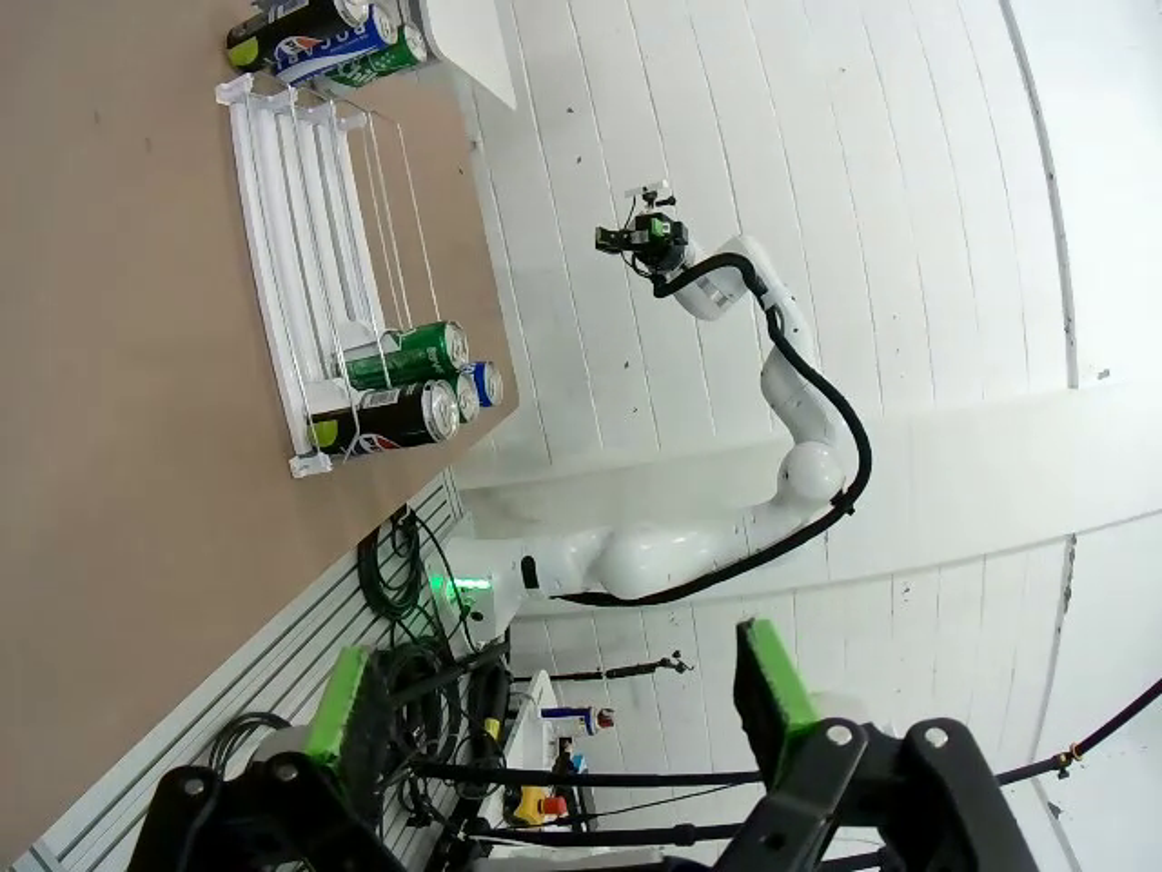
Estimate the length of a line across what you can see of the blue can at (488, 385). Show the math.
True size ≈ 5.3 cm
Edges: (475, 362), (498, 403)
Size in the image = sqrt((498 - 475)^2 + (403 - 362)^2) = 47 px
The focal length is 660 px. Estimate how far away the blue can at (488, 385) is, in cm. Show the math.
Distance = focal length * true size / size in the image = 660 * 5.3 / 47 = 74.4 cm
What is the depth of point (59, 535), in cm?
31.4
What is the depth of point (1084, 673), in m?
2.308
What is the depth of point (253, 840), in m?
0.088
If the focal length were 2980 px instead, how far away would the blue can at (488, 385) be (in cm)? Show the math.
Distance = focal length * true size / size in the image = 2980 * 5.3 / 47 = 336.0 cm
